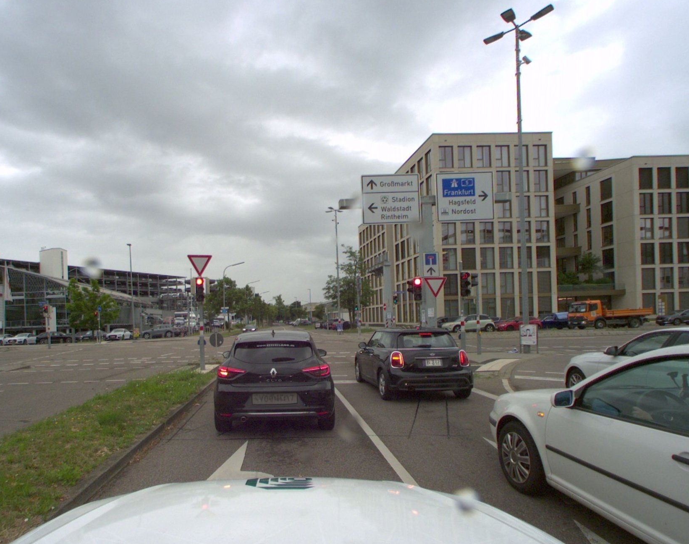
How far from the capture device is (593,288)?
221ft

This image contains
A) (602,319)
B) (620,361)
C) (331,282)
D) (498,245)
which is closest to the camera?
(620,361)

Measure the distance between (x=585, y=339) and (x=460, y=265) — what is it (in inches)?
1326

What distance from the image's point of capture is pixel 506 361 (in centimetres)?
1530

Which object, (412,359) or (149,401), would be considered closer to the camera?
(149,401)

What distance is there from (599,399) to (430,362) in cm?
475

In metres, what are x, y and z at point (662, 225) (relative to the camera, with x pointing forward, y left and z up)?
(67.63, -43.56, 5.83)

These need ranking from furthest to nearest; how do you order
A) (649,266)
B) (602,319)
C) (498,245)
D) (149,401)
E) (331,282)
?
(649,266) > (498,245) > (331,282) > (602,319) > (149,401)

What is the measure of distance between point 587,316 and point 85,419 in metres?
43.8

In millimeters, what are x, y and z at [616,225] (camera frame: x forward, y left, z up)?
(69958, -39093, 6107)

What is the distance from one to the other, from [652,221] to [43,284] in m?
88.4

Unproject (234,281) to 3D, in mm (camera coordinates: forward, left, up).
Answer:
(54660, 15543, -1280)

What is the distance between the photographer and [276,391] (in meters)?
5.20

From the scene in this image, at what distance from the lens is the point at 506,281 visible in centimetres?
6194

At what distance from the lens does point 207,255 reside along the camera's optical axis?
13.4 metres

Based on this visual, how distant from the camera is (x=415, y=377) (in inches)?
304

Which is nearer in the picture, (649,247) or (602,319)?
(602,319)

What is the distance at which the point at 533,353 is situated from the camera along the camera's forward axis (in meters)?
18.7

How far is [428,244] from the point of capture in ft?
207

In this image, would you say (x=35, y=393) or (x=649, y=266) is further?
(x=649, y=266)

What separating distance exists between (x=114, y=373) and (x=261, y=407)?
394 inches

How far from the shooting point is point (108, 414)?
539 cm

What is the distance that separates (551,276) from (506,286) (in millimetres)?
6351
